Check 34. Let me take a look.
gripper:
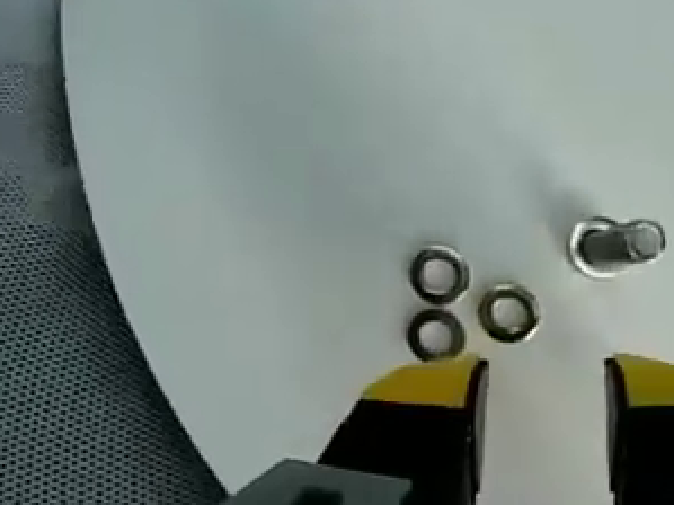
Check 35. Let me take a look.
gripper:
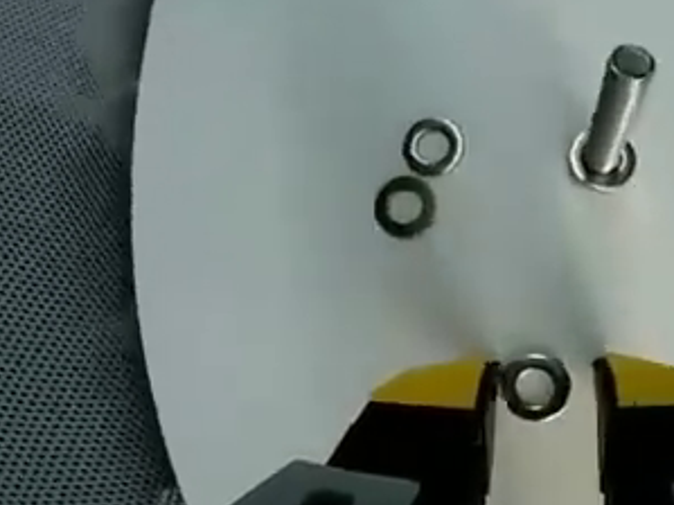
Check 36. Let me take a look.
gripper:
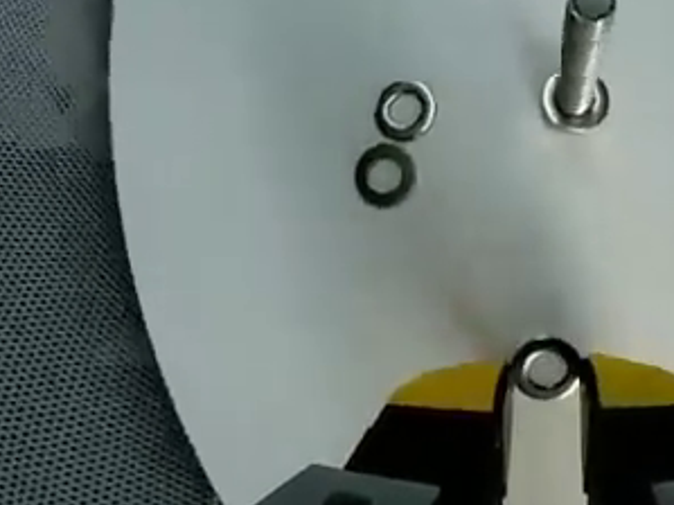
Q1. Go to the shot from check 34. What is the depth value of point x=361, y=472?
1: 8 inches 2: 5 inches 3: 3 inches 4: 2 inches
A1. 3

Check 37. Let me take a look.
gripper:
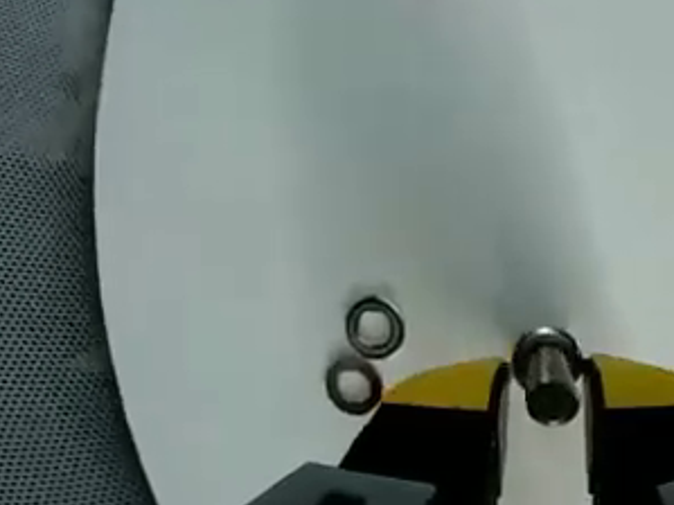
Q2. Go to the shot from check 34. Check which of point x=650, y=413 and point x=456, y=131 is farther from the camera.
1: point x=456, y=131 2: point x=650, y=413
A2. 1

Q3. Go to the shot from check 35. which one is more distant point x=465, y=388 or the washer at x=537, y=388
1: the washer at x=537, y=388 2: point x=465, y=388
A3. 1

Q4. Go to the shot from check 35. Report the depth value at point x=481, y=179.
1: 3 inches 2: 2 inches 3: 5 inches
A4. 3

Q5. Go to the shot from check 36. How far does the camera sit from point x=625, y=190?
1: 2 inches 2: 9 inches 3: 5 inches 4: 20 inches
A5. 3

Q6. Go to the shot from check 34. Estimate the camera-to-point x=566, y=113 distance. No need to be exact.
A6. 6 inches

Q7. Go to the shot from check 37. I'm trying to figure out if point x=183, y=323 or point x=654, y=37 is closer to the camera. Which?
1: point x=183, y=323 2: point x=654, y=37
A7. 2

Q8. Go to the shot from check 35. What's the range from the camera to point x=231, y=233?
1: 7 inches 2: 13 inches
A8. 1

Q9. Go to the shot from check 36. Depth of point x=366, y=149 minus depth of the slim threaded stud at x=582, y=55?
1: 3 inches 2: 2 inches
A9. 1

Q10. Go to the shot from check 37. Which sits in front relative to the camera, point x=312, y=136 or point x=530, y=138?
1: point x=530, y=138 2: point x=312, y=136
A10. 1

